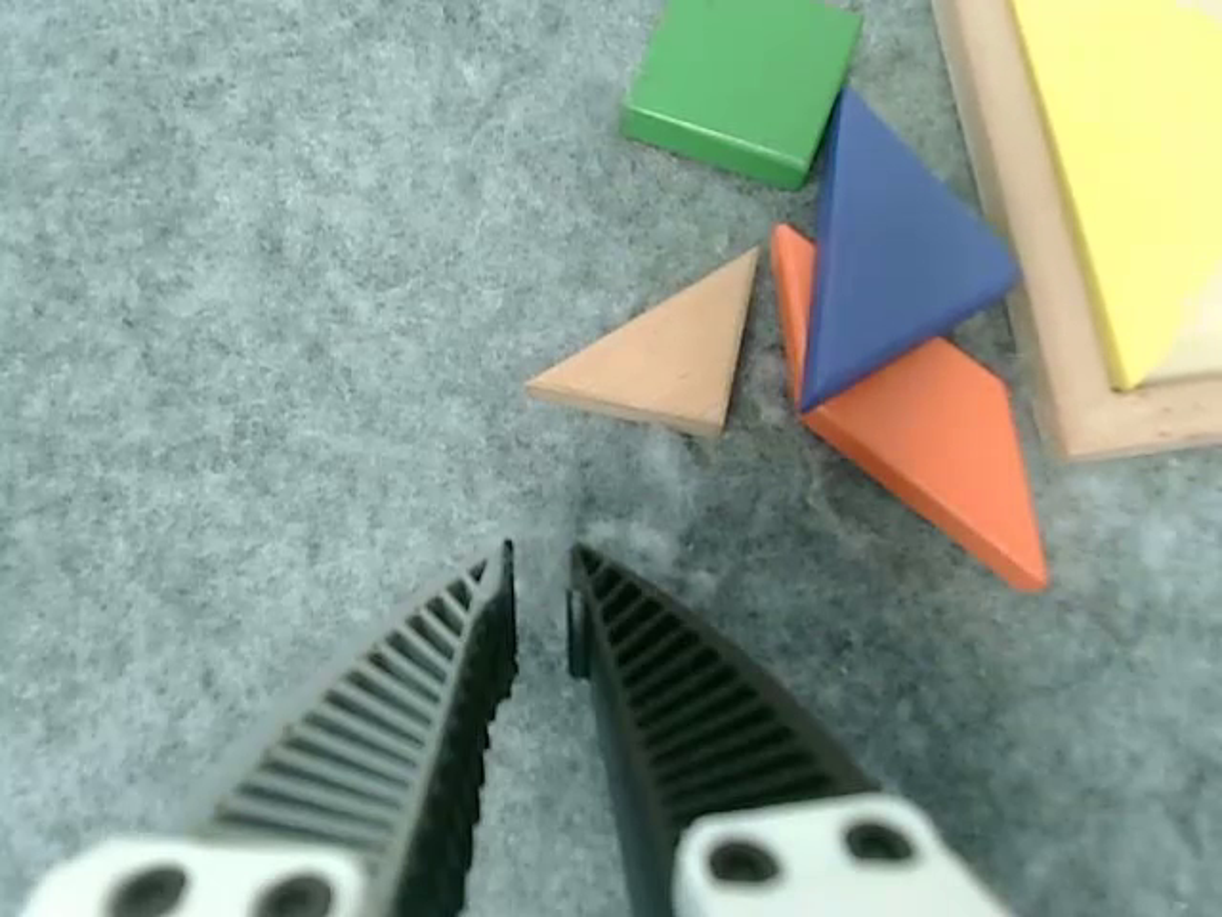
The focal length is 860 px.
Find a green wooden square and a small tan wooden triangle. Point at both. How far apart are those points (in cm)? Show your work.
Green wooden square: at (745, 79), depth ≈ 15.7 cm
Small tan wooden triangle: at (669, 362), depth ≈ 14.6 cm
Gap in the image plane ≈ 5.4 cm
Depth gap = 15.7 − 14.6 = 1.1 cm
Total distance = √(gap in the image plane² + depth gap²) = √(5.4² + 1.1²) = 5.5 cm
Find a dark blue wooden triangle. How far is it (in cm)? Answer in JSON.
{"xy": [888, 251], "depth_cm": 14.6}
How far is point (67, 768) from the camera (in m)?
0.150
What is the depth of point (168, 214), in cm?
17.1
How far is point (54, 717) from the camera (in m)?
0.152
